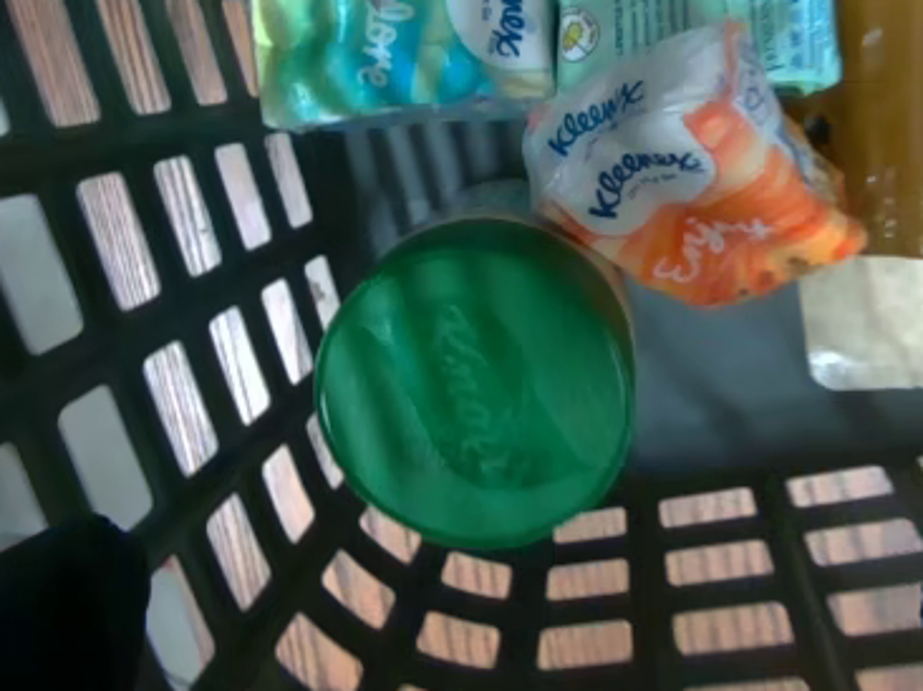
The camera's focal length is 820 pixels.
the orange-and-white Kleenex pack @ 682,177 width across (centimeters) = 5.2
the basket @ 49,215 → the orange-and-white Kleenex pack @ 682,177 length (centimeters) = 12.0
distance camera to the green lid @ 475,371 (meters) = 0.166
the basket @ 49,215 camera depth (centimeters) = 14.2
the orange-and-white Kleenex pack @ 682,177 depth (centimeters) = 17.3
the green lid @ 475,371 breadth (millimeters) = 65
